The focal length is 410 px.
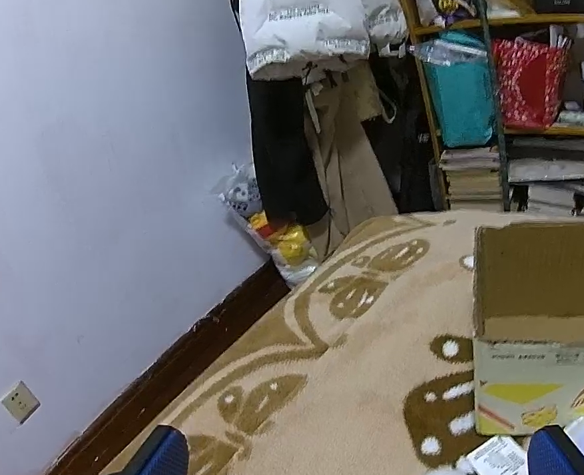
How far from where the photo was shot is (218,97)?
130.0 centimetres

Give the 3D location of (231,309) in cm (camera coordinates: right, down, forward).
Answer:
(-21.0, 24.0, 138.5)

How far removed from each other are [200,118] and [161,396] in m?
0.870

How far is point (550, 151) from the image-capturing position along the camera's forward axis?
3.361 feet

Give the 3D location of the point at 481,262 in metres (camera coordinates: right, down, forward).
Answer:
(0.155, 0.017, 0.312)

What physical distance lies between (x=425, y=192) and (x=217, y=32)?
887mm

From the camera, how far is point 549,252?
0.315 m

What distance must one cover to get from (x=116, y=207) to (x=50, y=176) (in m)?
0.218

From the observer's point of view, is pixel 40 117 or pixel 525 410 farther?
pixel 40 117

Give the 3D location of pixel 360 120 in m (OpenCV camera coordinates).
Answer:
(0.194, -0.353, 1.190)

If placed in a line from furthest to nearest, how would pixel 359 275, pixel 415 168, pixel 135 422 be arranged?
pixel 415 168 → pixel 135 422 → pixel 359 275

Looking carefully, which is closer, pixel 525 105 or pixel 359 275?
pixel 359 275

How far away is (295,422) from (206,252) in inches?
39.79

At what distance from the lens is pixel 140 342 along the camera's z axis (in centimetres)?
115.7

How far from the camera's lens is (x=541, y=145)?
1027mm

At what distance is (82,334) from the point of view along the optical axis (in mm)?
1022

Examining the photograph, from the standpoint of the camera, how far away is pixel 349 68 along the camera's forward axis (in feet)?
3.796

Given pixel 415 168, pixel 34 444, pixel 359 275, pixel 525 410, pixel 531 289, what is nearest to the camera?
pixel 525 410

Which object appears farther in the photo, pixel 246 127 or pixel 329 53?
pixel 246 127

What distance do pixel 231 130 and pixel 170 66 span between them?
306 millimetres

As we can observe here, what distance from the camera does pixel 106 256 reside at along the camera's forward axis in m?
1.076

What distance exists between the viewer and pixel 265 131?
115.5 cm

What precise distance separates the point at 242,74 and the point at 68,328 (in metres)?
0.964
